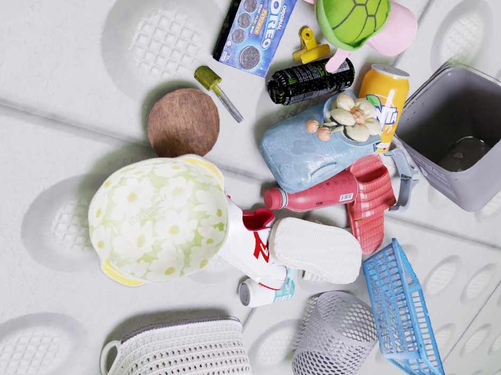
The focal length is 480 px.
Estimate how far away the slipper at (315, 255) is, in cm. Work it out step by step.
Edge pixels: (269, 237), (361, 263)
True size across the line of sight: about 17.9 cm
Apparent size = sqrt((361 - 269)^2 + (263 - 237)^2) = 96 px
Depth = focal length * true size / apparent size = 480 * 17.9 / 96 = 89.5 cm
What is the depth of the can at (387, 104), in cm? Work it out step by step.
Edge pixels: (404, 71), (376, 152)
True size across the line of sight: about 14.9 cm
Apparent size = sqrt((404 - 376)^2 + (152 - 71)^2) = 86 px
Depth = focal length * true size / apparent size = 480 * 14.9 / 86 = 83.2 cm
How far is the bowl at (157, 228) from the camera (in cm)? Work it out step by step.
Edge pixels: (88, 220), (228, 220)
True size across the line of sight: about 20.1 cm
Apparent size = 228 - 88 = 140 px
Depth = focal length * true size / apparent size = 480 * 20.1 / 140 = 68.9 cm
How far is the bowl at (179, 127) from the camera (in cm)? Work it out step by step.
Edge pixels: (147, 123), (219, 123)
True size across the line of sight: about 10.2 cm
Apparent size = 219 - 147 = 72 px
Depth = focal length * true size / apparent size = 480 * 10.2 / 72 = 68.0 cm
